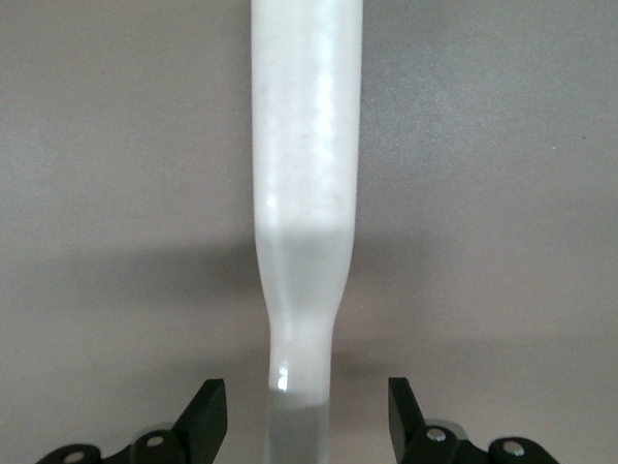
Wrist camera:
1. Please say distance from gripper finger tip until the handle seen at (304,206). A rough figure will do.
That's about 0.08 m.
